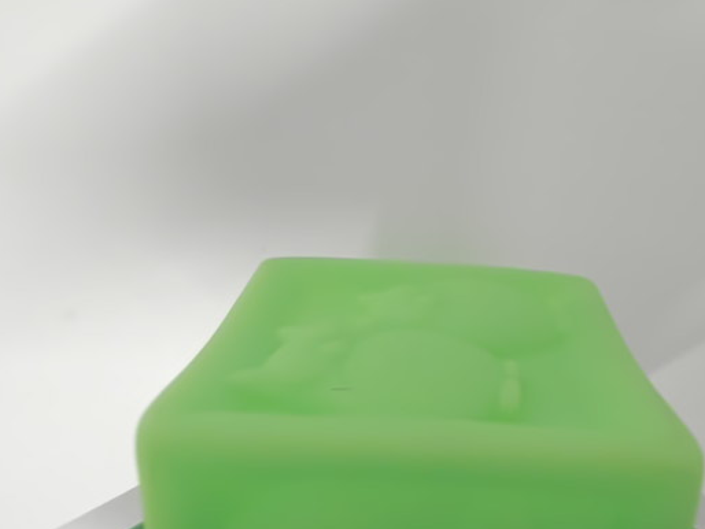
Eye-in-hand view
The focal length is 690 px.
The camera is 0.141 meters above the table.
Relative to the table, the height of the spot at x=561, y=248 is 0.000 meters.
